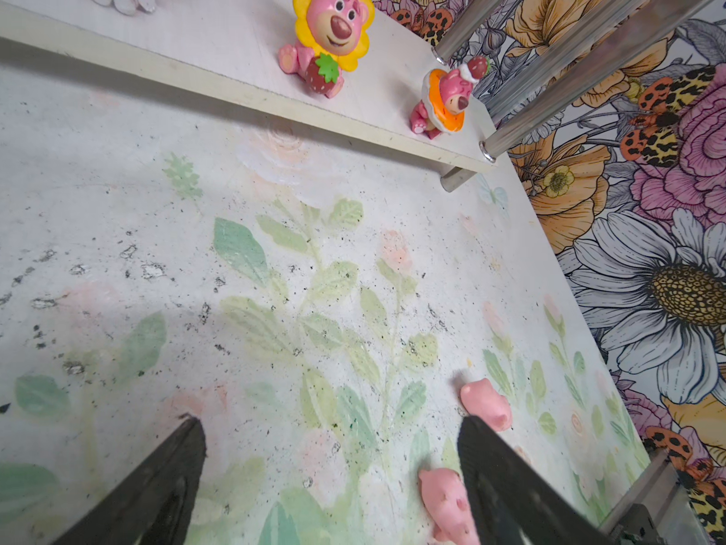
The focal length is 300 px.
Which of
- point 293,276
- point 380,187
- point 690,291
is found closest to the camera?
point 293,276

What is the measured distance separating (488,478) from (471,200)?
0.447 metres

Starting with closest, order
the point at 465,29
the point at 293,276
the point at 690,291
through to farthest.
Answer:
the point at 293,276
the point at 465,29
the point at 690,291

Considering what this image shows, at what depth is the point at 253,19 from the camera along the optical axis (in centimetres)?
20.5

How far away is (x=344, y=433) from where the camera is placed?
8.13 inches

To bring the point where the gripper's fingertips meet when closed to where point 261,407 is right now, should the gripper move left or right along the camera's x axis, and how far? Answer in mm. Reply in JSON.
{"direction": "left", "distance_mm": 51}

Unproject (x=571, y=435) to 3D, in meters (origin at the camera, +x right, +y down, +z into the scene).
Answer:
(0.246, 0.182, 0.397)

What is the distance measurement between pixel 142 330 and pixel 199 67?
137 millimetres

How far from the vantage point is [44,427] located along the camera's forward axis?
4.65 inches

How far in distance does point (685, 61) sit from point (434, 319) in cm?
67.4

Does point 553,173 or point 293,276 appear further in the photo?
point 553,173

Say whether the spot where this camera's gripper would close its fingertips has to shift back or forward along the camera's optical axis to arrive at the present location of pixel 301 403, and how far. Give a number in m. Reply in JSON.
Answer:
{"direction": "forward", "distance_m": 0.100}

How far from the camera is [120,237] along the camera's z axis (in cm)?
16.1

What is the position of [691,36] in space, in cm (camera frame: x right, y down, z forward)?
(56.3, -38.1, 57.4)

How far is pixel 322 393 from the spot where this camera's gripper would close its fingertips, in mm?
117

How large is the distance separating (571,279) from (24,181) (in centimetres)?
81.8

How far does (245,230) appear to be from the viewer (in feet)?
0.701

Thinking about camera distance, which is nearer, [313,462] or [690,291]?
[313,462]

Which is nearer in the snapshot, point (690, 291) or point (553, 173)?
point (690, 291)

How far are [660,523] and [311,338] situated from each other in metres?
0.546

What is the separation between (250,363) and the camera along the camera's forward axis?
0.183m

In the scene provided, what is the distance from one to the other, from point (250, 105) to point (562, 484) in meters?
0.443

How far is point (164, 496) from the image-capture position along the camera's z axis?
70 mm

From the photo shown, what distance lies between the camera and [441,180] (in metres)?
0.442

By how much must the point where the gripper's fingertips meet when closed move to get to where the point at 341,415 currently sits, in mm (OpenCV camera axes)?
(-6, 43, 115)

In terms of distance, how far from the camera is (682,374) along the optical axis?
56.3 centimetres

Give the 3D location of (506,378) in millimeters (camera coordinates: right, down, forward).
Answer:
(154, 107, 355)
